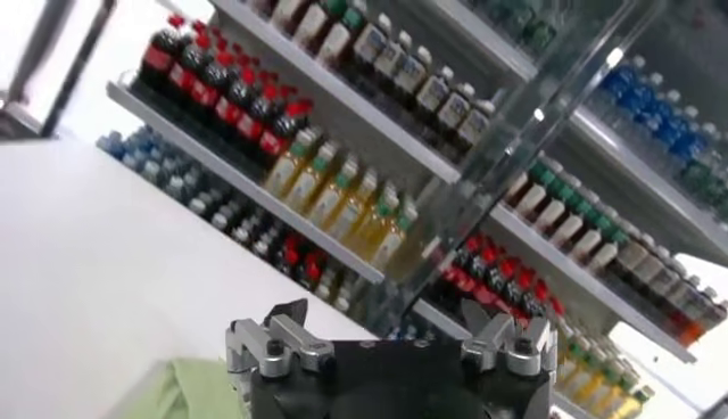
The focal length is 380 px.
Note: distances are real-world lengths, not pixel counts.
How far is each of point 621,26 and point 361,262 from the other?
2.760ft

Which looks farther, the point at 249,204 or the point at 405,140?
the point at 249,204

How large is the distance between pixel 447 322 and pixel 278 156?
684mm

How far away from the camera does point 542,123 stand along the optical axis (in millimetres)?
887

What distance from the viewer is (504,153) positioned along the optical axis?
91.0 cm

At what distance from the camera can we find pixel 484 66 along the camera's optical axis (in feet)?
3.665

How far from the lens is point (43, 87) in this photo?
62.06 inches

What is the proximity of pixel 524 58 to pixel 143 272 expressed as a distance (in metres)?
0.993

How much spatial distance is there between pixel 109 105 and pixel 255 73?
0.767 m

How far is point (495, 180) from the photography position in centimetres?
92.3

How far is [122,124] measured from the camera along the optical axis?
1.449m

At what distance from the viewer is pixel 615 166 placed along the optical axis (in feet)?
3.644

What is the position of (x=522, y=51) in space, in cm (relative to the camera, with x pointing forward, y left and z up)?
(98.6, -41.9, 43.2)

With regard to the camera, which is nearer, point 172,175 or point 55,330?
point 55,330

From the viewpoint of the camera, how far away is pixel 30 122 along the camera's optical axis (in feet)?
5.248

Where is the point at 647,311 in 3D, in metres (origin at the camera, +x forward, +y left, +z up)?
(1.171, -0.894, -0.301)

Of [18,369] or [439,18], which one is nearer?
[18,369]

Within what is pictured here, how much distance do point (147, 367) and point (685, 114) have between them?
55.93 inches

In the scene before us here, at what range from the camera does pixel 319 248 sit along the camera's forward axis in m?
1.227

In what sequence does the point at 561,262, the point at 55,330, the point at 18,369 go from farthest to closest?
the point at 561,262, the point at 55,330, the point at 18,369

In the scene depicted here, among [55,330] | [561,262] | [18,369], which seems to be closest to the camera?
[18,369]

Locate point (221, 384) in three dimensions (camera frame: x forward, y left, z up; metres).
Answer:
(0.350, 0.134, -0.158)

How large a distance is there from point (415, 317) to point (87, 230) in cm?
108.2
